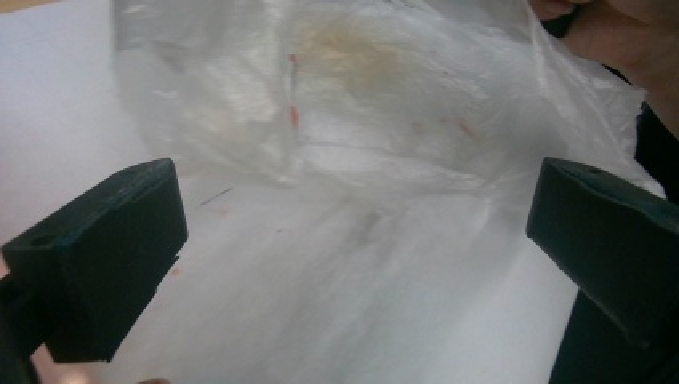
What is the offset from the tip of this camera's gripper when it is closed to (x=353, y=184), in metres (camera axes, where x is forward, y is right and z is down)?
(0.131, 0.004, -0.001)

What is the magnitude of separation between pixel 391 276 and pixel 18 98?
28.3cm

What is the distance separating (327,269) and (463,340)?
3.21 inches

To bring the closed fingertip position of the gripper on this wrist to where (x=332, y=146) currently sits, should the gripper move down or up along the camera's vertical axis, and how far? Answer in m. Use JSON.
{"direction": "up", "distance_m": 0.030}

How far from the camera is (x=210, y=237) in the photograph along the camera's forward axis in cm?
19.8

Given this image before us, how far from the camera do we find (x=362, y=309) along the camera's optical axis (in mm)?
185

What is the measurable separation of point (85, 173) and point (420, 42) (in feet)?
1.10

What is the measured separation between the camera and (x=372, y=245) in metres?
0.21

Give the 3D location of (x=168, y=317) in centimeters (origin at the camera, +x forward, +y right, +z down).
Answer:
(16.9, -8.3, 6.1)

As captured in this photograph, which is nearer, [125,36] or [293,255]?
[293,255]

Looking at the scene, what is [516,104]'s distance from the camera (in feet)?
1.08

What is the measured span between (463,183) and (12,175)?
289 mm

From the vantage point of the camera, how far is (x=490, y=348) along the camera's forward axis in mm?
183

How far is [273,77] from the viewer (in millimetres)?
297

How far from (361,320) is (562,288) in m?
0.13

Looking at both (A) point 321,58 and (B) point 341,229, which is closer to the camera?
(B) point 341,229

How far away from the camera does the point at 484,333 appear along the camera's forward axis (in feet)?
0.61

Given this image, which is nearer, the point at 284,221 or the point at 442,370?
the point at 442,370

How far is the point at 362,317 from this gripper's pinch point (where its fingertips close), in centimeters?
10.4

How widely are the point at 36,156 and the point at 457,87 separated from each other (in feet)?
1.10

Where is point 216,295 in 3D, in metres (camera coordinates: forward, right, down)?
(0.179, -0.063, 0.053)

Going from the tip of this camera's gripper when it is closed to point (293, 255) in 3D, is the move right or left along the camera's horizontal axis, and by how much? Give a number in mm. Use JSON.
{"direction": "left", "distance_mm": 31}

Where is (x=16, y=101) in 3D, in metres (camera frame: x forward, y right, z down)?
(0.241, -0.225, -0.063)

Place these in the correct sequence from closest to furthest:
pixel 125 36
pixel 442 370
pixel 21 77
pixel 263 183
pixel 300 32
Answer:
pixel 442 370 < pixel 263 183 < pixel 21 77 < pixel 125 36 < pixel 300 32

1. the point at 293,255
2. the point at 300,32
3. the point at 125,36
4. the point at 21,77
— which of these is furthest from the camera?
the point at 300,32

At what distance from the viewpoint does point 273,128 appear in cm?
26.0

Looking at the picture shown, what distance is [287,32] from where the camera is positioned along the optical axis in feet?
1.13
